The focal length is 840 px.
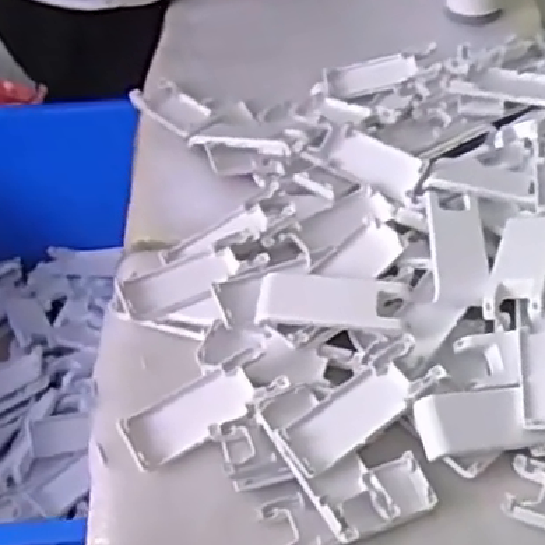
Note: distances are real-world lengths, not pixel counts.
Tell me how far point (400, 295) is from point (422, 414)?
0.097 meters

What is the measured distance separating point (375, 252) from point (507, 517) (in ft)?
0.642

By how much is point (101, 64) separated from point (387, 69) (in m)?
0.401

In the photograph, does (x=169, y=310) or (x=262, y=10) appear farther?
(x=262, y=10)

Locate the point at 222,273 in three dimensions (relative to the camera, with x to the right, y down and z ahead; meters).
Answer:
(-0.034, 0.001, 0.601)

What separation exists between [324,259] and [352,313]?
56 millimetres

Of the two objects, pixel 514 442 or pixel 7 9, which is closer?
pixel 514 442

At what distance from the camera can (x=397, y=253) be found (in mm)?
577

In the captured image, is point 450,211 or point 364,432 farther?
point 450,211

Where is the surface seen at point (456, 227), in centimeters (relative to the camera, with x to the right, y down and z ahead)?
(13.1, -3.2, 59.4)

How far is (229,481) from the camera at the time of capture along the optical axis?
50.3 cm

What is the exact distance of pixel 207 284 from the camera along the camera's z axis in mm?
597

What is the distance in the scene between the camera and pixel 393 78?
0.765 m

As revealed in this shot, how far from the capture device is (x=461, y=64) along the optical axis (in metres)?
0.725

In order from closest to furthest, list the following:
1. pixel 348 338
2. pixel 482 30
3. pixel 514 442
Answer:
pixel 514 442, pixel 348 338, pixel 482 30

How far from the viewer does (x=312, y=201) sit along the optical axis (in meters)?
0.653

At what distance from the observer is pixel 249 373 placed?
1.783ft

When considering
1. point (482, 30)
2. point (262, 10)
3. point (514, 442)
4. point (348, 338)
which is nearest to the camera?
point (514, 442)

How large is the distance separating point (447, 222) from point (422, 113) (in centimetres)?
14.6

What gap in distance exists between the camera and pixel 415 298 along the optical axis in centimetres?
56.4

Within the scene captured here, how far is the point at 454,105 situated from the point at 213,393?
1.099 ft

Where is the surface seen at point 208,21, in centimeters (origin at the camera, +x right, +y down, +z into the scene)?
(-6.9, -27.5, 94.8)

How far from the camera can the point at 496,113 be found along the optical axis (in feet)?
2.275
